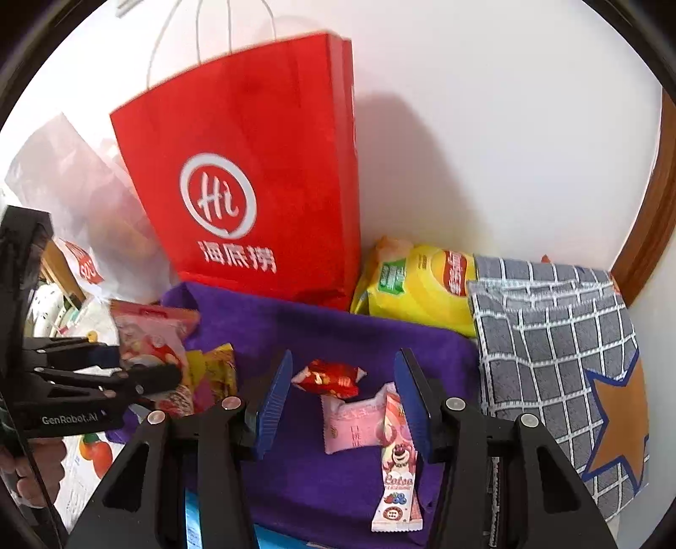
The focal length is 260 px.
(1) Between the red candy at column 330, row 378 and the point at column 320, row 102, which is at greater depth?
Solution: red candy at column 330, row 378
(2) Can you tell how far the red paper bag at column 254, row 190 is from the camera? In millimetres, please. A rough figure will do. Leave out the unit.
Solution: 181
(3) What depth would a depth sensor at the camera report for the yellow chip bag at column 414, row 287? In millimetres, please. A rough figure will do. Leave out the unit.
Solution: 263
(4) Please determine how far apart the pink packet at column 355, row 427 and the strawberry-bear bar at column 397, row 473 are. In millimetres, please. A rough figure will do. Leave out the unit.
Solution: 53
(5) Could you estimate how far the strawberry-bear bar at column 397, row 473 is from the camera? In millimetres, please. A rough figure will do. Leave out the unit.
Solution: 157
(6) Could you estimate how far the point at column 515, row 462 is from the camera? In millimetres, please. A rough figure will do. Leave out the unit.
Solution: 51
